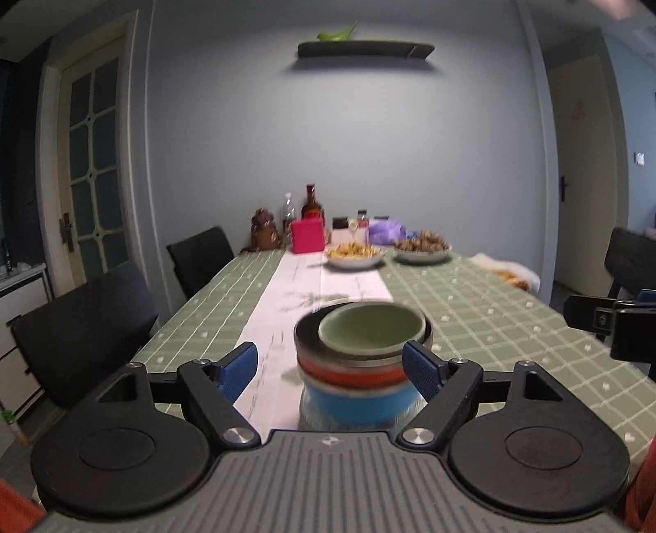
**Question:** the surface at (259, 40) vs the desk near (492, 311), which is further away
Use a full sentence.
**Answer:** Of the surface at (259, 40) and the desk near (492, 311), the one with the larger depth is the surface at (259, 40).

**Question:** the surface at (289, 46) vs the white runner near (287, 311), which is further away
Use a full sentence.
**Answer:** Of the surface at (289, 46) and the white runner near (287, 311), the one with the larger depth is the surface at (289, 46).

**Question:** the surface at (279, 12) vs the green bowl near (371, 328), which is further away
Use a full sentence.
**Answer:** Of the surface at (279, 12) and the green bowl near (371, 328), the one with the larger depth is the surface at (279, 12).

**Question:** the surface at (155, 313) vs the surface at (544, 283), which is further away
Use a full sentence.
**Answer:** Of the surface at (155, 313) and the surface at (544, 283), the one with the larger depth is the surface at (544, 283).

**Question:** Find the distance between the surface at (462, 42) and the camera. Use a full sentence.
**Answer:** The z-distance from the camera to the surface at (462, 42) is 1081 millimetres.

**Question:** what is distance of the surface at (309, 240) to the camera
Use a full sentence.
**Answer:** The surface at (309, 240) appears at a camera distance of 1111 millimetres.

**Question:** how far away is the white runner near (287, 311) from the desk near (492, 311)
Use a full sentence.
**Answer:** Going straight from the desk near (492, 311) to the white runner near (287, 311) covers 415 millimetres.

